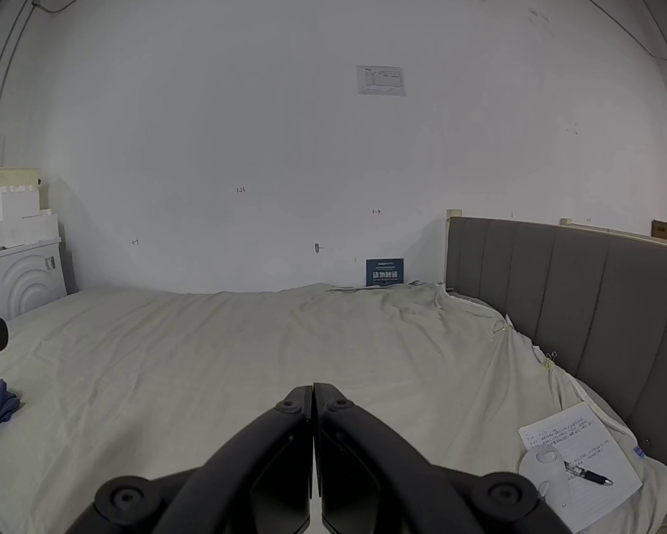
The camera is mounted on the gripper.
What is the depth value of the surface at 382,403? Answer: About 42.6 centimeters
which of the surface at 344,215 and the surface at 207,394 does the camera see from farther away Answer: The surface at 344,215
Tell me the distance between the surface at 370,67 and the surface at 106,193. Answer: About 154.9 centimeters
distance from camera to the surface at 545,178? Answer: About 113.8 centimeters
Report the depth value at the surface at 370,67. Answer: About 102.9 centimeters
